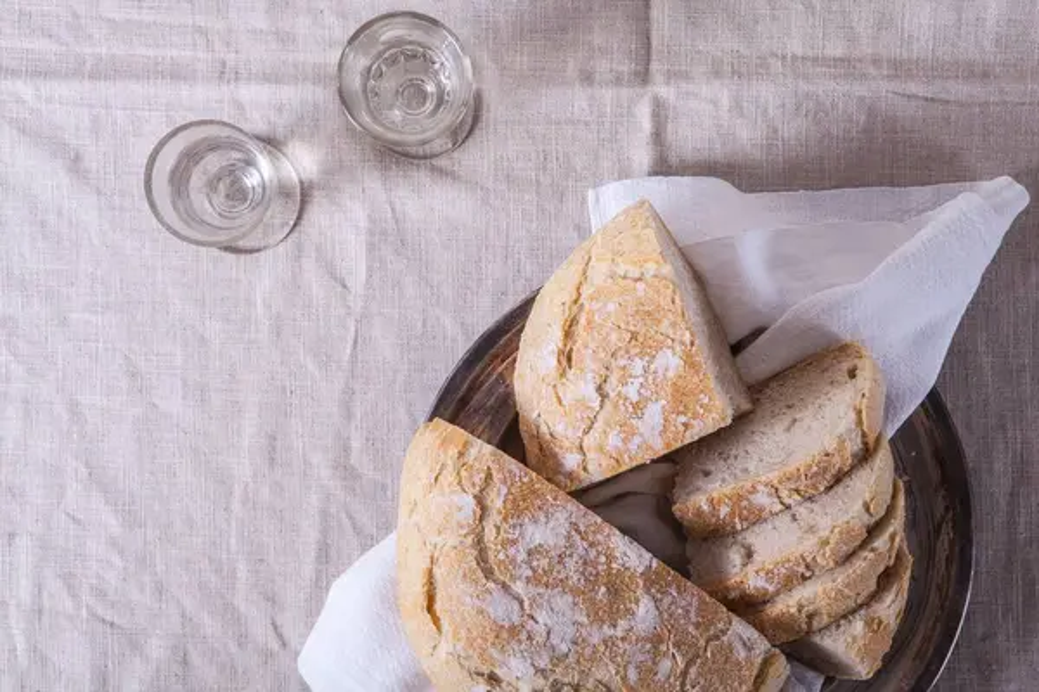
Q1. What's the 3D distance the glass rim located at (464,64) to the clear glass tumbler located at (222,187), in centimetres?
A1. Roughly 12.2 centimetres in a straight line.

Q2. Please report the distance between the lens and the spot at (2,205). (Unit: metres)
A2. Roughly 0.745 metres.

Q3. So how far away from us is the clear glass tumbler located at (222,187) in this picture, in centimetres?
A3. The clear glass tumbler located at (222,187) sits about 73.9 centimetres away.

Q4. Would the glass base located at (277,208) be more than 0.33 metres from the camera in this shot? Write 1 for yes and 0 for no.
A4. 1

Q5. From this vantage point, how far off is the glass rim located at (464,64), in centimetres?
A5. Close to 73.0 centimetres.

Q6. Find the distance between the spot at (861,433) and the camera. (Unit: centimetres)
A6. 64.0 centimetres.

